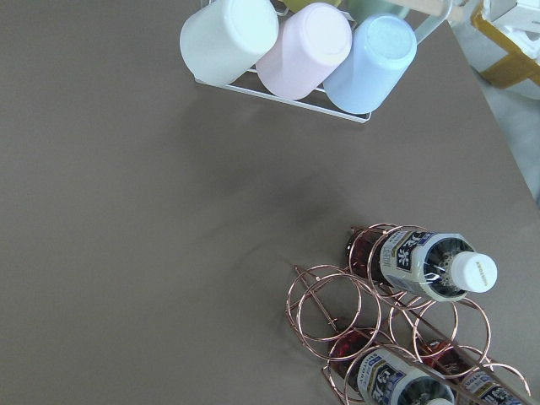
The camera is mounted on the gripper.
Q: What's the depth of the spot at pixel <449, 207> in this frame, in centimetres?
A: Estimated at 53.0 centimetres.
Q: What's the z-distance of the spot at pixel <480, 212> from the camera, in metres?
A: I'd estimate 0.536 metres.
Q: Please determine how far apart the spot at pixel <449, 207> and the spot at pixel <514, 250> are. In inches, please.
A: Straight line: 4.5 inches.
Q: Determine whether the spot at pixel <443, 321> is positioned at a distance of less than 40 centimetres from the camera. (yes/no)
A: No.
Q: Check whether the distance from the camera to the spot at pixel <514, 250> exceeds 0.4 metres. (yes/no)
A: Yes.
